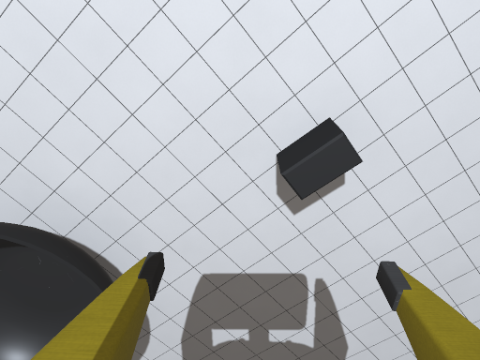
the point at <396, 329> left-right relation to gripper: Right
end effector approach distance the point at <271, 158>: 0.103 m
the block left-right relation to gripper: Right
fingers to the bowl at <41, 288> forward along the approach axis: 0.097 m
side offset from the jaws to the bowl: Left by 0.172 m
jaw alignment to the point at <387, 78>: Right by 0.071 m and up by 0.049 m
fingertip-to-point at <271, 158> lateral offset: Right by 0.007 m
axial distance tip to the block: 0.070 m
